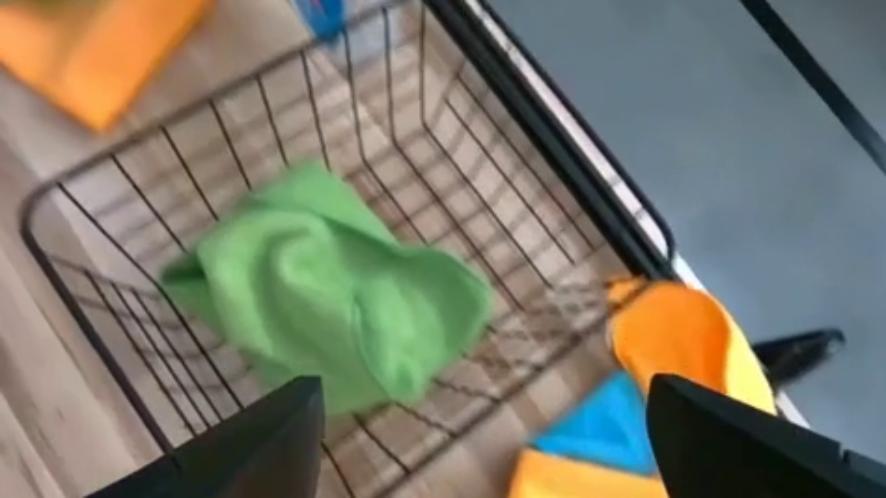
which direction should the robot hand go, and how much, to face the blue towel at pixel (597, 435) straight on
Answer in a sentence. Translate 100 mm to the right and 176 mm down.
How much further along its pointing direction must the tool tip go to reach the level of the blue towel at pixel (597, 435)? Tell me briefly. About 257 mm.
